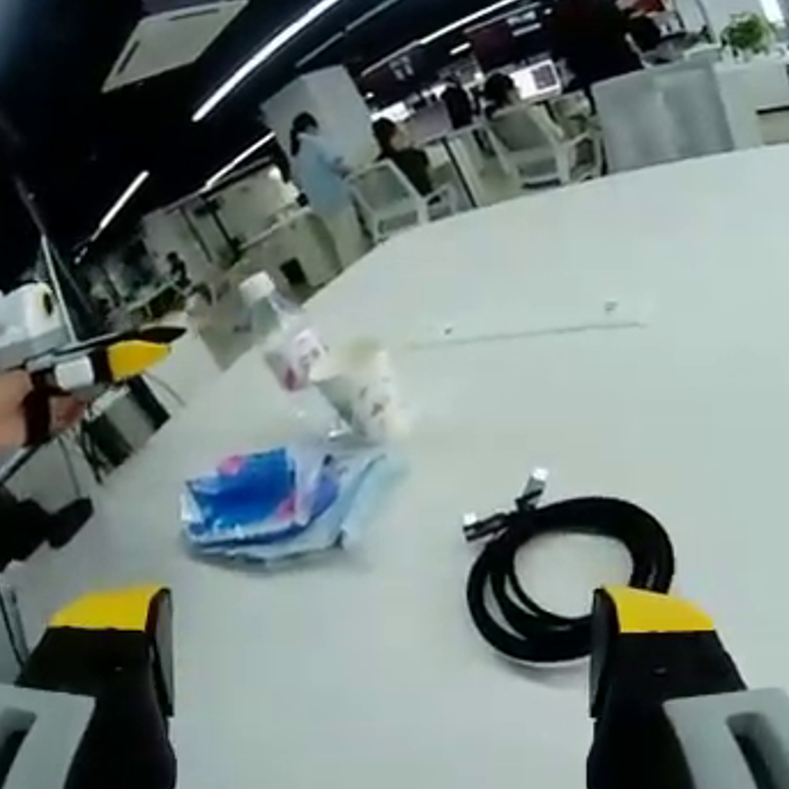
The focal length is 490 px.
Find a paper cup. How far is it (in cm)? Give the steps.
Position in the image: (353, 378)
Endpoints: (341, 351), (381, 439)
Apparent span = √((381 - 341)² + (439 - 351)²) = 97 px
True span ≈ 8.8 cm
Depth = focal length × true span / apparent span = 490 × 8.8 / 97 = 44.5 cm
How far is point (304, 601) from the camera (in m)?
0.308
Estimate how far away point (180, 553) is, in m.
0.433
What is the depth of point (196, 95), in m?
4.173
